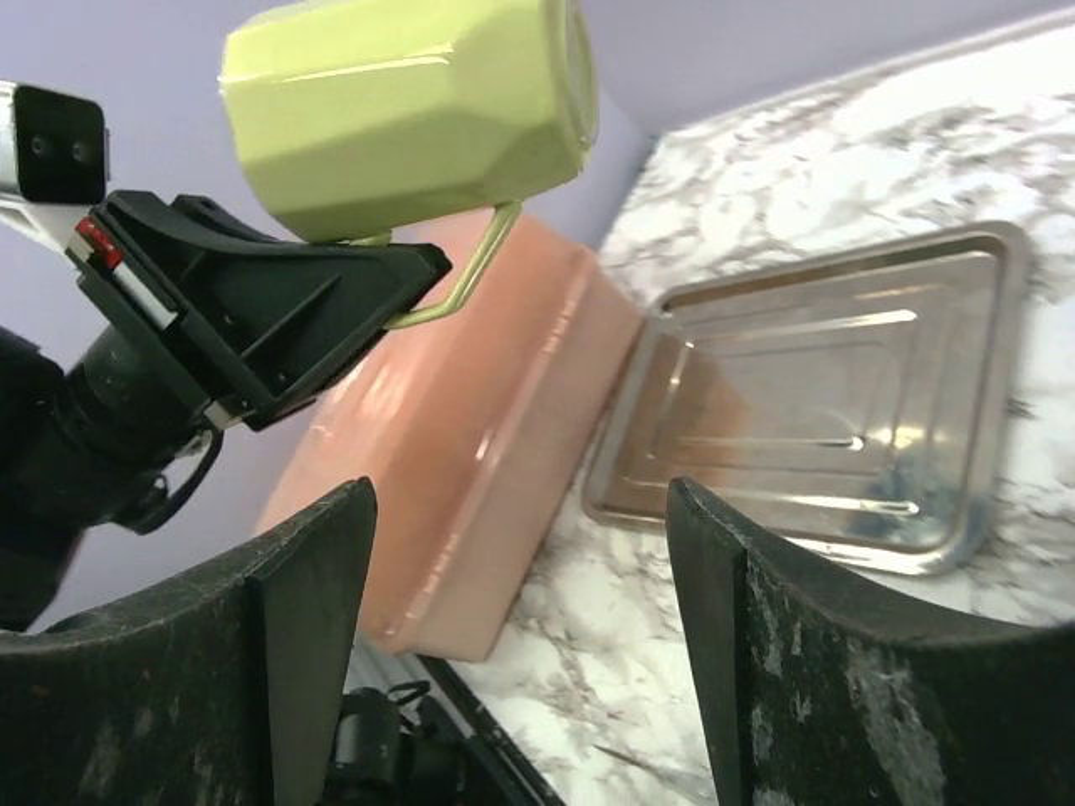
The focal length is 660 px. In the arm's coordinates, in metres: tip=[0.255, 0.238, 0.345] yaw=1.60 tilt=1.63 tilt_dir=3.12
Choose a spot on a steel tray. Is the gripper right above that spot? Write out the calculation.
Steel tray: pixel (827, 390)
Spot straight below the gripper: (1013, 789)
Offset right in the picture ≈ -0.002 m
Offset up in the picture ≈ 0.273 m
Picture right, in the arm's axes = (cos(yaw), sin(yaw)) = (cos(1.60), sin(1.60)) = (-0.029, 1.000)
Picture up, in the arm's axes = (-sin(yaw), cos(yaw)) = (-1.000, -0.029)
Move = offset right · picture right + offset up · picture up = -0.002 · (-0.029, 1.000) + 0.273 · (-1.000, -0.029) = (-0.273, -0.010) m
New position = tip + move = (0.255, 0.238) + (-0.273, -0.010) = (-0.018, 0.228) m
Length of the move = √((-0.273)² + (-0.010)²) = 0.273 m
Lined up (within 0.02 m)? 0.273 ≥ 0.02, so no
